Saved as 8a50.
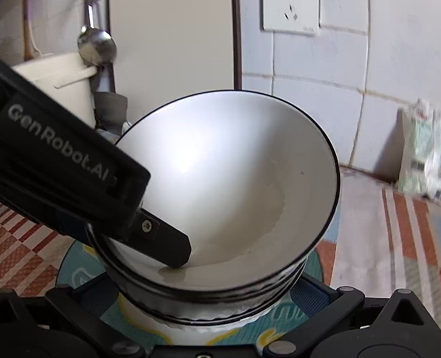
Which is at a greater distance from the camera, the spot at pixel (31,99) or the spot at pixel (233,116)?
The spot at pixel (233,116).

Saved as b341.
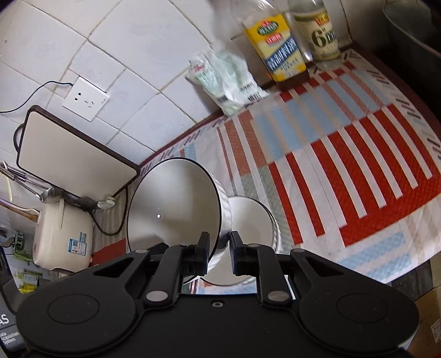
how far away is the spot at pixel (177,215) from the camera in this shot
18.5 cm.

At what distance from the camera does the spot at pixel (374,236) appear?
20.7 cm.

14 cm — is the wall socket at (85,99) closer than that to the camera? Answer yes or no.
No.

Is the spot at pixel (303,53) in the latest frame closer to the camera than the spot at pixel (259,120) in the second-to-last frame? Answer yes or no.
No.

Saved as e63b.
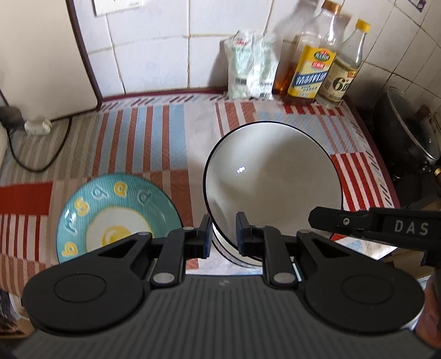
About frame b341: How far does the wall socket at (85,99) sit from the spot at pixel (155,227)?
36.3 cm.

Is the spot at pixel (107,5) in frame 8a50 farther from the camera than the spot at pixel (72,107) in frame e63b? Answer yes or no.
Yes.

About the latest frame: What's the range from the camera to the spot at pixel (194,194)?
32.0 cm.

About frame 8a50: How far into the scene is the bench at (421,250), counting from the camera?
23.9 cm.

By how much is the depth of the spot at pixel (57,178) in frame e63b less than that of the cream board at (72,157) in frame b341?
14.3 cm.

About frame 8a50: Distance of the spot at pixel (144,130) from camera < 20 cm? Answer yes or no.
Yes.

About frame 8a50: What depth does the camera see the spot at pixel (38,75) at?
36.0 cm.

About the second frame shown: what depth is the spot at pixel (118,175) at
53.5 cm.

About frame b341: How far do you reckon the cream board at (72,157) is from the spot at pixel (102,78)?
24.1 cm.

